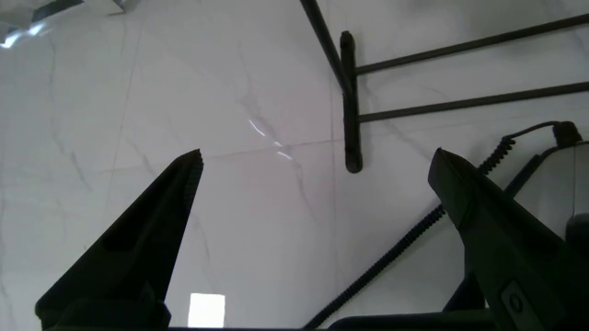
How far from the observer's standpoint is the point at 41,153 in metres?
1.23

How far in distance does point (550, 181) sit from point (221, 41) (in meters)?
1.01

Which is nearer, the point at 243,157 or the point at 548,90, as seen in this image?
the point at 548,90

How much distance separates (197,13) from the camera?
113.6 cm

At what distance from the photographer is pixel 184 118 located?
3.308 ft

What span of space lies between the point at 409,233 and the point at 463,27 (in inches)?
21.29

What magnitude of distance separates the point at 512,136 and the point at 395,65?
0.32 metres

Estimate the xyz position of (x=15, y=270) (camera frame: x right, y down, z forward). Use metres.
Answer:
(-1.000, 0.377, 1.075)

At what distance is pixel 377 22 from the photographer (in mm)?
850

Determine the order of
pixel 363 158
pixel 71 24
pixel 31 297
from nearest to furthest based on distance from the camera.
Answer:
pixel 363 158 → pixel 31 297 → pixel 71 24

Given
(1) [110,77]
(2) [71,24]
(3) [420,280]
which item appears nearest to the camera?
(3) [420,280]

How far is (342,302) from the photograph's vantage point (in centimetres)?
67.7

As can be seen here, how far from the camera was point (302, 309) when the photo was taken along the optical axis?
27.72 inches

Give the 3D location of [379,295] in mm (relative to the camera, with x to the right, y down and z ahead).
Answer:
(192, 283, 655)

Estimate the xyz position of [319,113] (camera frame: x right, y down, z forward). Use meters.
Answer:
(0.077, -0.147, 0.834)

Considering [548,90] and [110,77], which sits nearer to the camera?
[548,90]

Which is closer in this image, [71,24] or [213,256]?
[213,256]

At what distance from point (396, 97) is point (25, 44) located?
188.8 cm

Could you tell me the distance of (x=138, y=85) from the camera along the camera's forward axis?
1140mm

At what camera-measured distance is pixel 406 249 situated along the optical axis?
66.0 centimetres

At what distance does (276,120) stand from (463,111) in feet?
1.58

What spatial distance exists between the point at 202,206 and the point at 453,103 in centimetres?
71.7

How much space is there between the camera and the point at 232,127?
36.46 inches
